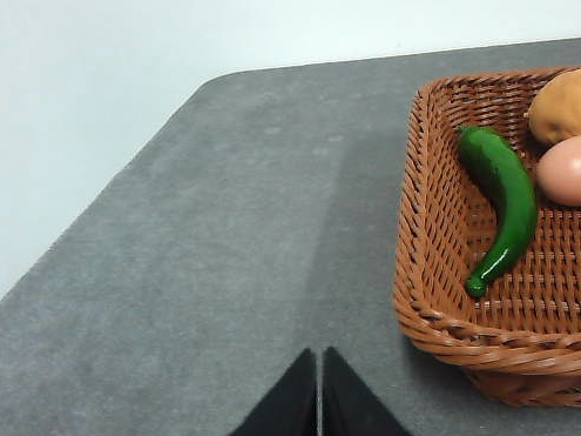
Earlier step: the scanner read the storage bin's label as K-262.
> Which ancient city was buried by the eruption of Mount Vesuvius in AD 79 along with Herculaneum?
Pompeii
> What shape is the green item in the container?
It is long and curved, with narrower ends.
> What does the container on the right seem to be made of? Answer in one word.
Wicker
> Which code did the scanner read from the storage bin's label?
The scanner read the code K-262.
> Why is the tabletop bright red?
The tabletop isn't red; it is grey.
> How far back from the lens is the green pepper @ [505, 205]?
The depth is 12 inches.
> distance from camera to the wicker basket @ [440, 319]?
Approximately 8 inches.
> Which is nearer to us in this shot, the spot at pixel [473, 246] or the spot at pixel [386, 207]?
The nearer one is the spot at pixel [473, 246].
